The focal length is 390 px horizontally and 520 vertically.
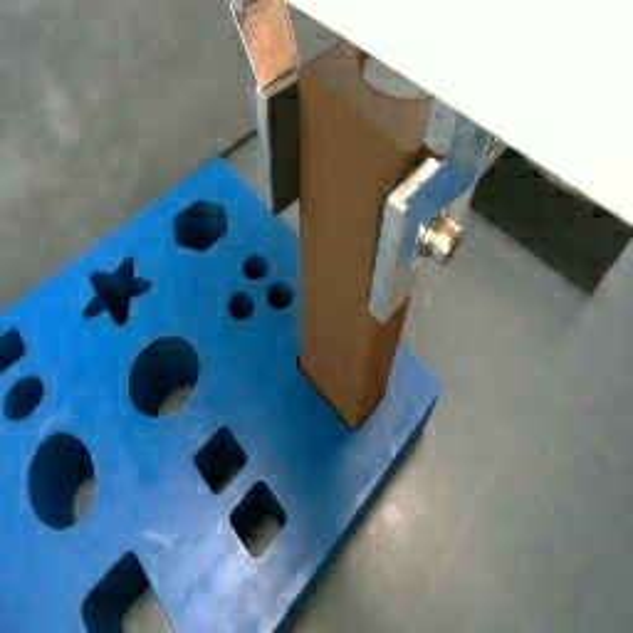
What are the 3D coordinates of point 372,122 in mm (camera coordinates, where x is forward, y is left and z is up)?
(117, -19, 45)

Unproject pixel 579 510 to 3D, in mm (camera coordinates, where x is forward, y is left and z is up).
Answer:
(252, -178, -94)

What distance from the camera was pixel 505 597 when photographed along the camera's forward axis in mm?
230

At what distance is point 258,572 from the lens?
0.19 m

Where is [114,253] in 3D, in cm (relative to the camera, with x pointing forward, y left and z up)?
(28.1, 14.2, 3.6)

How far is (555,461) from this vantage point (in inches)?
10.48

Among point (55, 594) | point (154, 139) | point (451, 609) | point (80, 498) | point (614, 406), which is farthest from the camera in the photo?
point (154, 139)

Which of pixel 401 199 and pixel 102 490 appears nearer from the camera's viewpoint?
pixel 401 199

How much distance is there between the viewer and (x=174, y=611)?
18.2 cm

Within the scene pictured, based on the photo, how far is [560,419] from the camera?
11.01 inches

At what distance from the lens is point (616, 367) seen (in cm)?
29.9

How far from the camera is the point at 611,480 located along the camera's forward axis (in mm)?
260

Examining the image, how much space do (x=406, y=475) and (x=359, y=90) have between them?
19.9 cm

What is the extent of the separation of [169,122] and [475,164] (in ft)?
1.12

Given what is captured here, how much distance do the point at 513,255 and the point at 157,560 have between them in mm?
333

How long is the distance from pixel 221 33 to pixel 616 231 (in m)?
0.38

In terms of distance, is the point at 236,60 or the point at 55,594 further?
the point at 236,60

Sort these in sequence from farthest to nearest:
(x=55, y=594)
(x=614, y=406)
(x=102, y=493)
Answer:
(x=614, y=406) → (x=102, y=493) → (x=55, y=594)

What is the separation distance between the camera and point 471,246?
1.163ft

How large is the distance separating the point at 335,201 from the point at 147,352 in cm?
16.3

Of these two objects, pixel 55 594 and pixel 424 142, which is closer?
pixel 424 142

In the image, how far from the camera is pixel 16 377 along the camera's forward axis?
236mm

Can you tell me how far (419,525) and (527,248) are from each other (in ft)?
0.73
